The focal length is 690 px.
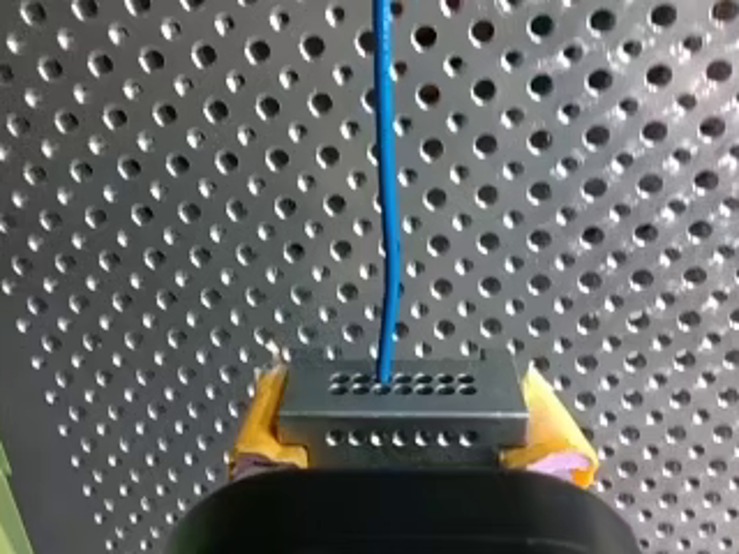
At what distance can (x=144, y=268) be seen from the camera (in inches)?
11.89

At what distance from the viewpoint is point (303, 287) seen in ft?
0.977

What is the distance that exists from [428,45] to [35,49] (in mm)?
145

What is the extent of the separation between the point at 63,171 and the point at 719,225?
0.849 feet

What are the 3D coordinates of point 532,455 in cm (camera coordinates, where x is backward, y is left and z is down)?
(-11.3, -2.7, 3.0)

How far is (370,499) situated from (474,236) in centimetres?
20.8

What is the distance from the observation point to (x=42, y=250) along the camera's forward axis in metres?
0.304

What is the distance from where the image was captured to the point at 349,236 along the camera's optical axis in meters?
0.284

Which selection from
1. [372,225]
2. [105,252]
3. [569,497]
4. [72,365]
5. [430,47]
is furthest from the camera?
[72,365]

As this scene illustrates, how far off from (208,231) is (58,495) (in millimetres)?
184

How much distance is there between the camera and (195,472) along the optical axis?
0.353m

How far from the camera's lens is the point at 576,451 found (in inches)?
4.46

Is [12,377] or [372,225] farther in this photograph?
[12,377]

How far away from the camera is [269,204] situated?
0.282m

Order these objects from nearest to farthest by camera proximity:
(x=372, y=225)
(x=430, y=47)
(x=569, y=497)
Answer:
(x=569, y=497) → (x=430, y=47) → (x=372, y=225)

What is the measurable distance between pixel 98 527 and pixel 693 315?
32.0 centimetres

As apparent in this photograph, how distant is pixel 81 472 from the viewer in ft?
1.186

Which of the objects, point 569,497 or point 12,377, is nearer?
point 569,497

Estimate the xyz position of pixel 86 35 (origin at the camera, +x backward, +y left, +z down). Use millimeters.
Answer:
(-260, 103, -88)

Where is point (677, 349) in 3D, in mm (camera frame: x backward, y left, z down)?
(-290, -131, 31)

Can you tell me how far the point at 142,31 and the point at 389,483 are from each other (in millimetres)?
226

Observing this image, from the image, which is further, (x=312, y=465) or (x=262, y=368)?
(x=262, y=368)

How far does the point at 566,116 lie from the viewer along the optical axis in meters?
0.255
